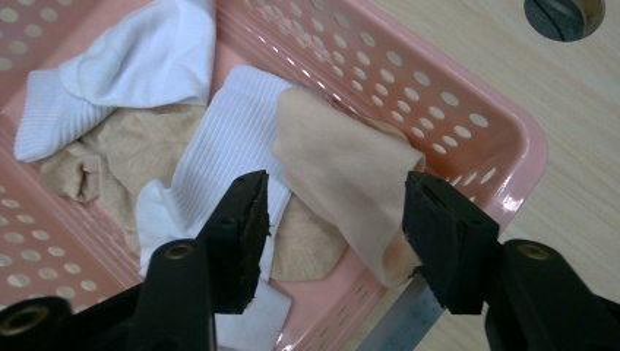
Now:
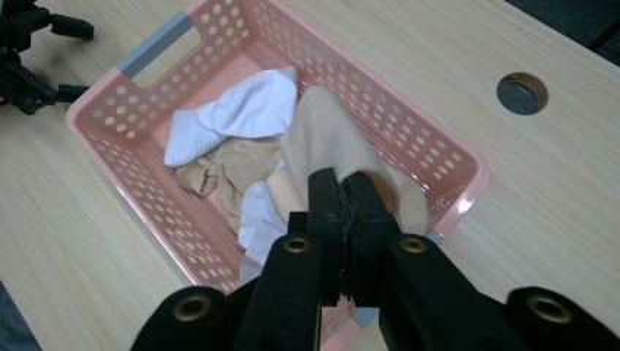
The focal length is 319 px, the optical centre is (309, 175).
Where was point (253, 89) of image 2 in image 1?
[144, 29]
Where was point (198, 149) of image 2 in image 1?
[62, 133]
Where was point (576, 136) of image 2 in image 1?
out of view
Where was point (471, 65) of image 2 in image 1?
out of view
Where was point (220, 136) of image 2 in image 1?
[98, 109]
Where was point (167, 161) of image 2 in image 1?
[18, 154]
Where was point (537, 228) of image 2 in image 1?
[589, 216]
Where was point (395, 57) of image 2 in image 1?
out of view
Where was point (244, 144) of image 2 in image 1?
[138, 118]
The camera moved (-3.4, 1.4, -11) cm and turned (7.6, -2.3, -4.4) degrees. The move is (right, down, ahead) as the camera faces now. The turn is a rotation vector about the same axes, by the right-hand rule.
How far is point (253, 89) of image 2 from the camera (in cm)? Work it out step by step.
Same point in image 1: (144, 29)
Lens distortion: small
Corrected for the turn = (144, 29) rotated by (-7.6, 2.3, 4.4) degrees = (177, 69)
Parallax in x = 177 - 253 = -76 px
Pixels from centre = 177 - 309 = -132 px
Depth = (focal length * move right - pixels from centre * move ahead) / parallax = (319 * (-3.4) - (-132) * (-11)) / (-76) = (-1084.6 - 1452) / (-76) = -2536.6 / (-76) = 33.4 cm
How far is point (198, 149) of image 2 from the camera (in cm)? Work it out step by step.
Same point in image 1: (62, 133)
Lens distortion: small
Corrected for the turn = (62, 133) rotated by (-7.6, 2.3, 4.4) degrees = (87, 159)
Parallax in x = 87 - 198 = -111 px
Pixels from centre = 87 - 309 = -222 px
Depth = (focal length * move right - pixels from centre * move ahead) / parallax = (319 * (-3.4) - (-222) * (-11)) / (-111) = (-1084.6 - 2442) / (-111) = -3526.6 / (-111) = 31.8 cm
